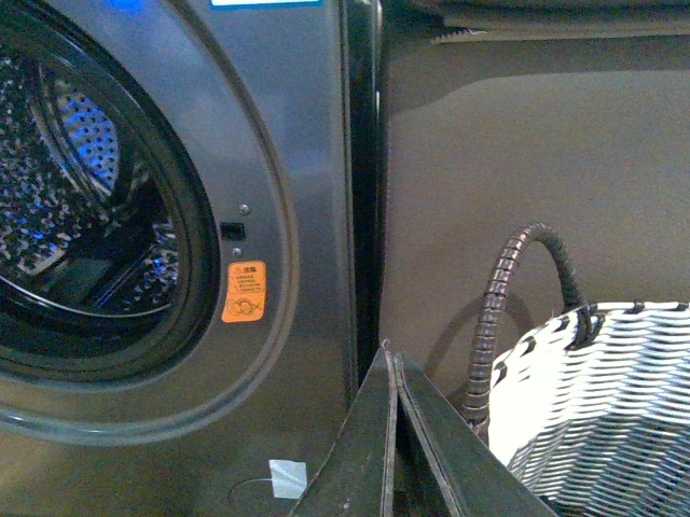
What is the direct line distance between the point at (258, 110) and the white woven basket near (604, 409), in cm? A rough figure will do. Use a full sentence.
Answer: The segment joining the point at (258, 110) and the white woven basket near (604, 409) has a length of 37 cm.
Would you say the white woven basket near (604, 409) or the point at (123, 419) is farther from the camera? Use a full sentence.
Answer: Of the white woven basket near (604, 409) and the point at (123, 419), the camera is farther from the point at (123, 419).
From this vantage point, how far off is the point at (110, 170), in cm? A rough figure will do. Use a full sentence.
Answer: From the viewpoint of this photo, the point at (110, 170) is 80 cm away.
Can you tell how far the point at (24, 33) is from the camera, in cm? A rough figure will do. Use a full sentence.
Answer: The estimated depth of the point at (24, 33) from the camera is 27 cm.
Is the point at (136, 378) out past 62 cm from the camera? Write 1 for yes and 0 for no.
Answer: 0
